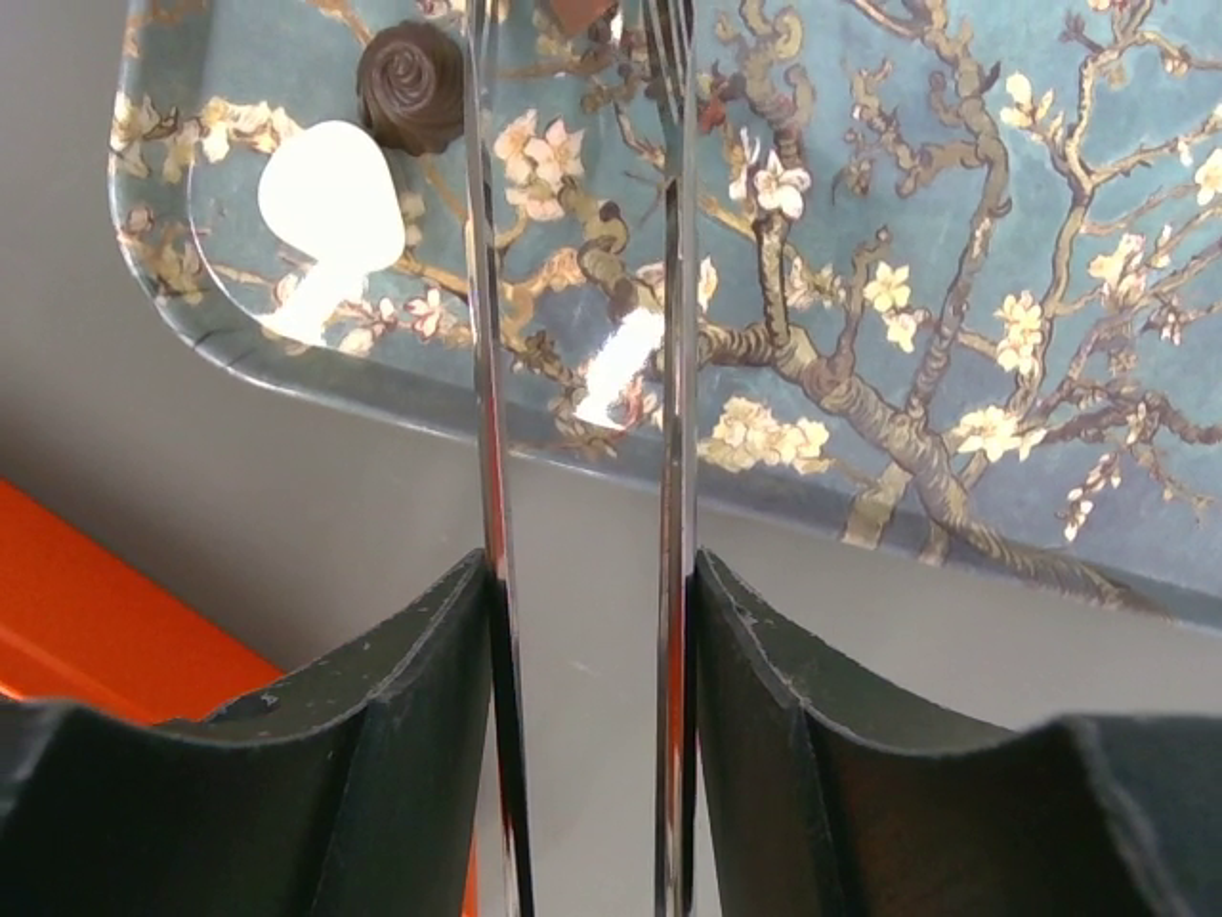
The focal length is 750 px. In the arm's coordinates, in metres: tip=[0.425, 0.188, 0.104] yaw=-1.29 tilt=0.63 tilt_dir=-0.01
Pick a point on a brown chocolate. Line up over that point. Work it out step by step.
Brown chocolate: pixel (409, 75)
Going straight down, the gripper lands at: (545, 469)
Offset right in the image ≈ -0.032 m
Offset up in the image ≈ 0.100 m
Image right, in the arm's axes = (cos(yaw), sin(yaw)) = (cos(-1.29), sin(-1.29)) = (0.277, -0.961)
Image up, in the arm's axes = (-sin(yaw), cos(yaw)) = (0.961, 0.277)
Move = offset right × image right + offset up × image up = -0.032 × (0.277, -0.961) + 0.100 × (0.961, 0.277) = (0.087, 0.058) m
Target = tip + move = (0.425, 0.188) + (0.087, 0.058) = (0.512, 0.246) m
Distance to move = √(0.087² + 0.058²) = 0.105 m
Lined up before moving (within 0.02 m)? 0.105 ≥ 0.02, so no
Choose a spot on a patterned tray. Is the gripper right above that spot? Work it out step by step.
Patterned tray: pixel (961, 195)
Going straight down, the gripper lands at: (545, 469)
Offset right in the image ≈ 0.125 m
Offset up in the image ≈ 0.077 m
Image right, in the arm's axes = (cos(yaw), sin(yaw)) = (cos(-1.29), sin(-1.29)) = (0.277, -0.961)
Image up, in the arm's axes = (-sin(yaw), cos(yaw)) = (0.961, 0.277)
Move = offset right × image right + offset up × image up = 0.125 × (0.277, -0.961) + 0.077 × (0.961, 0.277) = (0.109, -0.099) m
Target = tip + move = (0.425, 0.188) + (0.109, -0.099) = (0.534, 0.089) m
Distance to move = √(0.109² + (-0.099)²) = 0.147 m
Lined up (within 0.02 m)? 0.147 ≥ 0.02, so no
